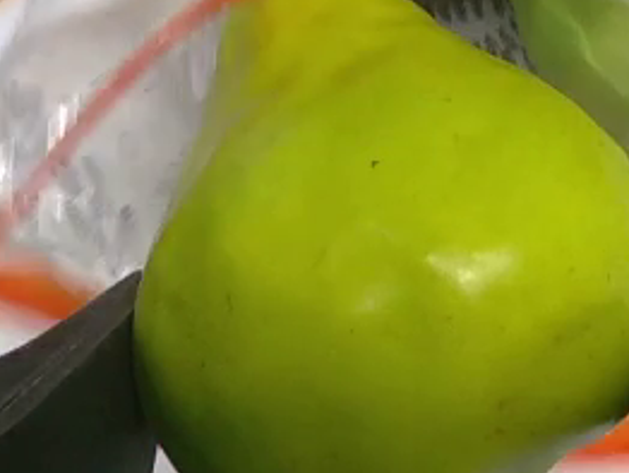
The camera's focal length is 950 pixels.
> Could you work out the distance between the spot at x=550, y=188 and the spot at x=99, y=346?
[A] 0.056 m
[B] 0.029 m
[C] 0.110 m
[A] 0.056 m
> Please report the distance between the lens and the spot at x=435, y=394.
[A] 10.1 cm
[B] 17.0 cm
[A] 10.1 cm
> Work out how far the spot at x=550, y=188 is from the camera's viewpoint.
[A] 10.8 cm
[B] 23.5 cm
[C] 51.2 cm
[A] 10.8 cm
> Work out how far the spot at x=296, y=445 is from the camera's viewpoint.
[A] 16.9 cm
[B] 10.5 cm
[B] 10.5 cm
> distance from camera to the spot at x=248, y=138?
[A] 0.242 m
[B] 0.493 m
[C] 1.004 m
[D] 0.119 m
[D] 0.119 m
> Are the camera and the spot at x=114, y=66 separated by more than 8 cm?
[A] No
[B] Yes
[B] Yes
